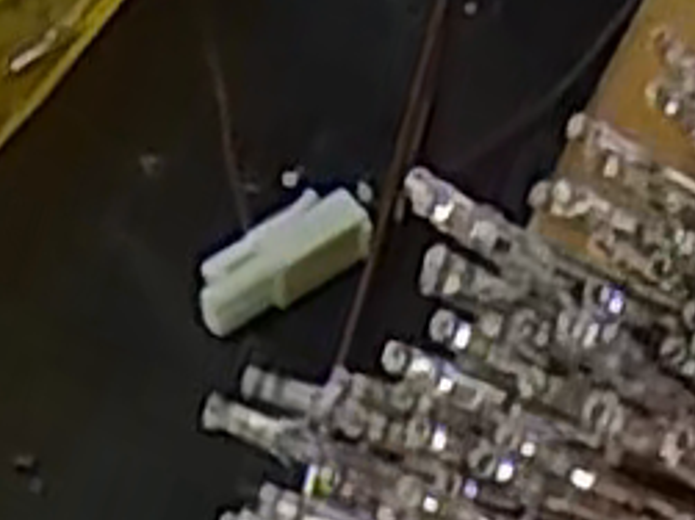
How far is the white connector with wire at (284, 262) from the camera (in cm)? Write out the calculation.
Edge pixels: (199, 315), (367, 208)
Real span ≈ 2.8 cm
Span in pixels = √((367 − 199)² + (315 − 208)²) = 199 px
Focal length ≈ 1870 px
Distance from the camera = focal length × real span / span in pixels = 1870 × 2.8 / 199 = 26.3 cm
